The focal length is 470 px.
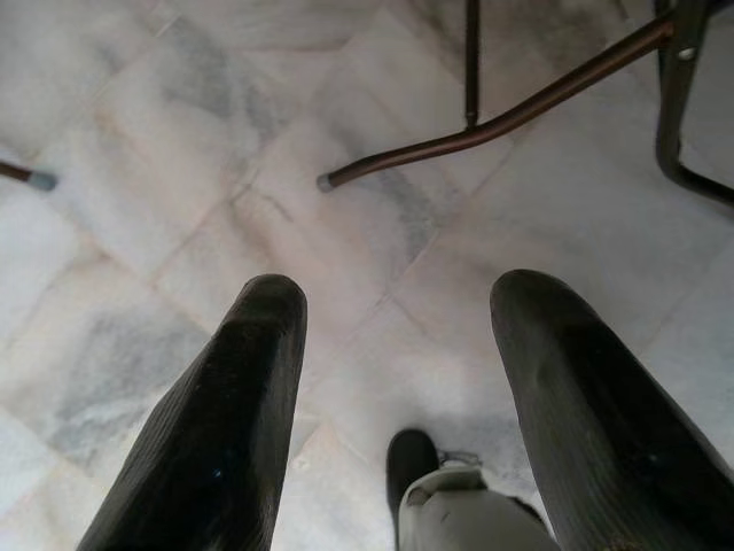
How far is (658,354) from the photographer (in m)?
0.649

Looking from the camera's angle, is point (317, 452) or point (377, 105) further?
point (377, 105)

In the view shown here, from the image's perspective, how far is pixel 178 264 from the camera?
67.8 cm

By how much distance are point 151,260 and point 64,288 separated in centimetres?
13.1

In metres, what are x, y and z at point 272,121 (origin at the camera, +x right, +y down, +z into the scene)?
(-0.149, -0.234, 0.718)

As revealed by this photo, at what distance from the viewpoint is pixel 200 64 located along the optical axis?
2.436 ft

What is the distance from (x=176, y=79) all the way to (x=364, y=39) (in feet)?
1.001

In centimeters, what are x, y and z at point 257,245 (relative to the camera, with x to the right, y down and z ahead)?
(-16.3, -4.2, 68.1)

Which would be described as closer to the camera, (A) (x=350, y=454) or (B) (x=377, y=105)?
(A) (x=350, y=454)

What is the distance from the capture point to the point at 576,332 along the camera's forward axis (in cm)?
7.4

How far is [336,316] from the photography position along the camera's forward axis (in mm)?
661

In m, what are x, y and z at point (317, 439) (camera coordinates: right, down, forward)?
(-0.071, 0.222, 0.631)

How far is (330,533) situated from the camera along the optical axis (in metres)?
0.611

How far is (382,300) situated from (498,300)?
563 mm

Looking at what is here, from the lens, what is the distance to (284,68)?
73.8 centimetres

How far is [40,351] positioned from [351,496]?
0.479 meters

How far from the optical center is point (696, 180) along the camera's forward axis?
56.2 centimetres

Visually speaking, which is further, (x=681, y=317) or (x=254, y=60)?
(x=254, y=60)

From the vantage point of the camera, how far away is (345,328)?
0.658 m

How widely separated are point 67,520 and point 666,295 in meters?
0.878

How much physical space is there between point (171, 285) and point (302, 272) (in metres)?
0.189
